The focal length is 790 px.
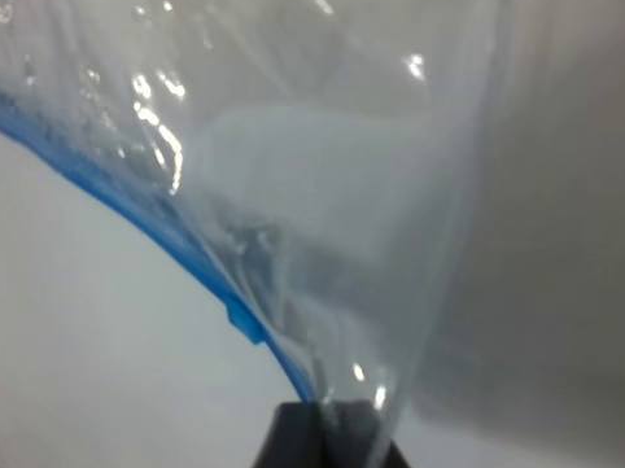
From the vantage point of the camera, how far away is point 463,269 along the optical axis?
12.1cm

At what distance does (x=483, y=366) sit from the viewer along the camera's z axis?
0.123 metres

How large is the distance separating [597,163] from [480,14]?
0.084ft

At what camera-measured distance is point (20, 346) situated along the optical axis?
30.1cm

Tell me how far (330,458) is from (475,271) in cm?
3.9

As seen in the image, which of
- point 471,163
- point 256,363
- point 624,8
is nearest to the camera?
point 624,8

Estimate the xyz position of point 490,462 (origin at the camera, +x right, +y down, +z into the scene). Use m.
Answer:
(0.029, 0.037, 0.127)

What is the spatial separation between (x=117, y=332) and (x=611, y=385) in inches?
6.12

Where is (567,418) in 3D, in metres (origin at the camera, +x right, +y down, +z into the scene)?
(0.036, 0.026, 0.112)

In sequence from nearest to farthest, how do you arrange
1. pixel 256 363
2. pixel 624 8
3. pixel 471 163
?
pixel 624 8
pixel 471 163
pixel 256 363

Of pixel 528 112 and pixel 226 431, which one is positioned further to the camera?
pixel 226 431

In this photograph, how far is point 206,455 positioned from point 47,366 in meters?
0.102

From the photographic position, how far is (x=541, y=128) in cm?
10.3

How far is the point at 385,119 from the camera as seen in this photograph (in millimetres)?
125

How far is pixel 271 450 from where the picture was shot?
9.9cm

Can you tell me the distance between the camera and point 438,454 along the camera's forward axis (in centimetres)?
13.6

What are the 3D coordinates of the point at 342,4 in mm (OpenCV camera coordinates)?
(5, -36, 125)

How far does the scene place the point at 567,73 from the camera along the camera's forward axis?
9.7cm

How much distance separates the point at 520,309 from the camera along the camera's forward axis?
114mm

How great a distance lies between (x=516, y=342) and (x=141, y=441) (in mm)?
154

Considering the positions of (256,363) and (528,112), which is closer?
(528,112)

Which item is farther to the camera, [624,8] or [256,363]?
[256,363]
